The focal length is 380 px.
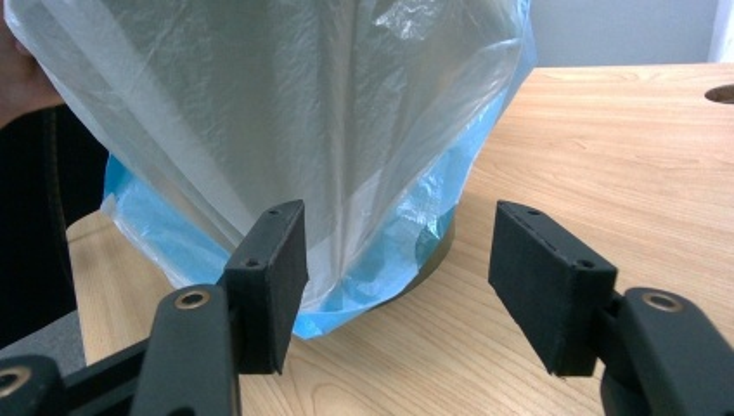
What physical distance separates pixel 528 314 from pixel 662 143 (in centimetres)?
29.9

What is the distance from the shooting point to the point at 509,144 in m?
0.36

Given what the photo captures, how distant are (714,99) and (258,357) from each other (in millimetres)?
440

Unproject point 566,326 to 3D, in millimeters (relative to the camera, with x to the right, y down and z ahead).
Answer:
(39, 23, 72)

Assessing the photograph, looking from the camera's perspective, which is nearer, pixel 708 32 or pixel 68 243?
pixel 68 243

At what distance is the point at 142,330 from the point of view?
267 mm

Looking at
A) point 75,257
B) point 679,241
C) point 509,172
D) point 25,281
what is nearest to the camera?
point 679,241

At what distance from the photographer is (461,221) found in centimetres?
27.8

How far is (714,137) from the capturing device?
11.08 inches

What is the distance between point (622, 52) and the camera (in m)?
1.53

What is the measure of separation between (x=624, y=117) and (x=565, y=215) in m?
0.17

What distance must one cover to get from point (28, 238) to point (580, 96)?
4.275 ft

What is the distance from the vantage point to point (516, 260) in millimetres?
89

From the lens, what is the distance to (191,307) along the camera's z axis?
0.07m

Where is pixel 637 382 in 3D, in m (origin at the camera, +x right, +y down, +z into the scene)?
(0.044, 0.028, 0.060)

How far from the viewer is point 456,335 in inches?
7.73

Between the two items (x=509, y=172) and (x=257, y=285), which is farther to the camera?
(x=509, y=172)
